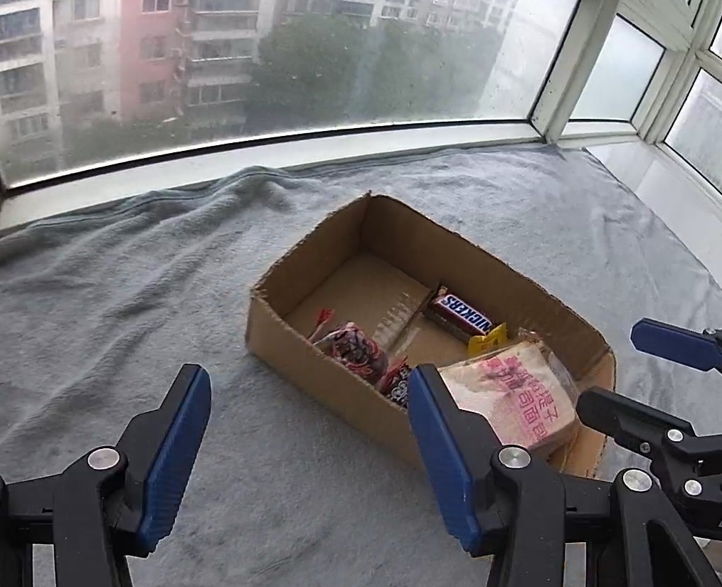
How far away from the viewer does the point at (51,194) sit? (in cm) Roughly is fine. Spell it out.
thirty-two centimetres
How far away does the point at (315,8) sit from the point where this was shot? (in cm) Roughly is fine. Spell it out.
thirty-six centimetres
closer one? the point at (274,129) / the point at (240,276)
the point at (240,276)
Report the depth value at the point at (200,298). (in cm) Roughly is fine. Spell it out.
thirty-two centimetres
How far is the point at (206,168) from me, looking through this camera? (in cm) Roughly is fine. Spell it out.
forty centimetres
